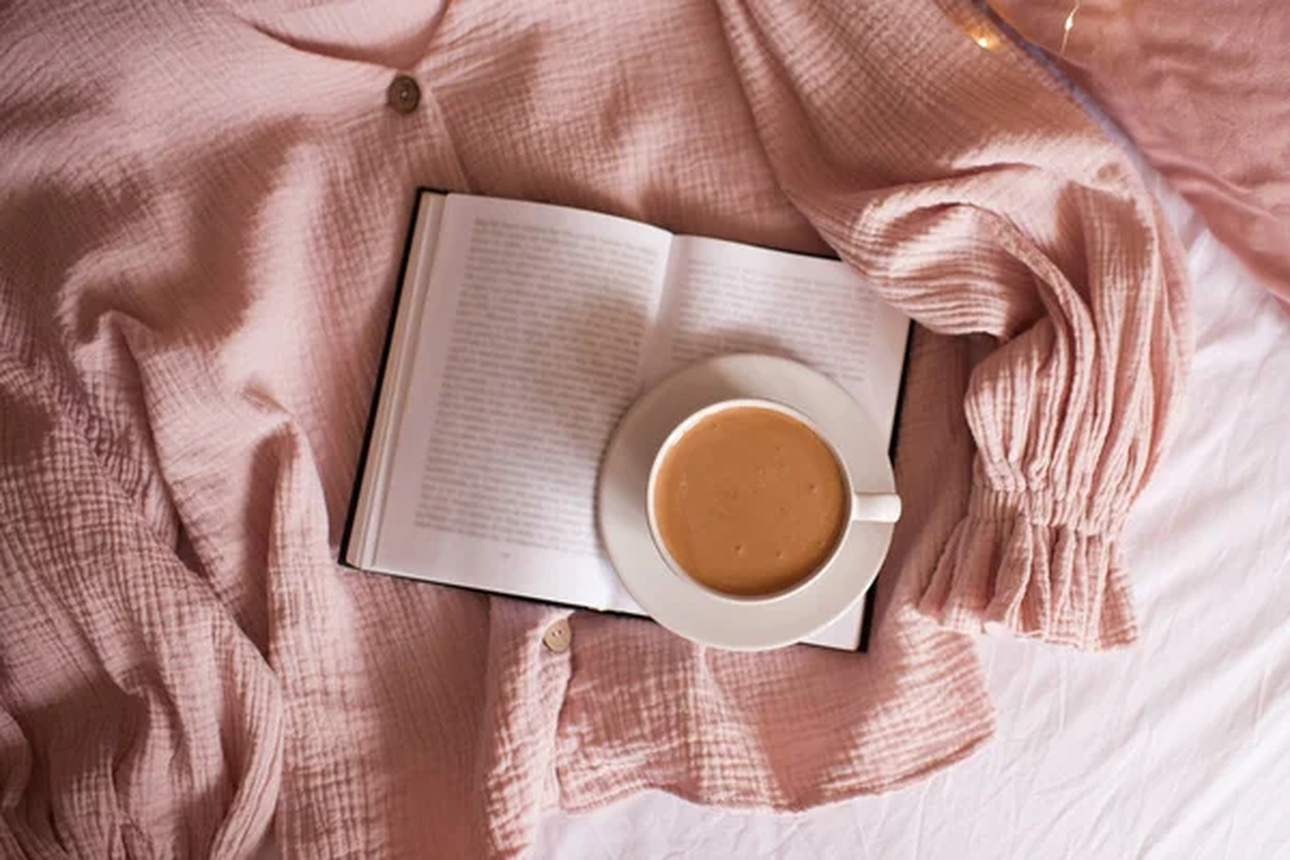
The white coffee cup sits 783 mm from the camera.
The ruffled cuff is at a depth of 809 mm.
The camera depth at the white saucer is 802 mm.
The open book sits 831 mm from the camera.
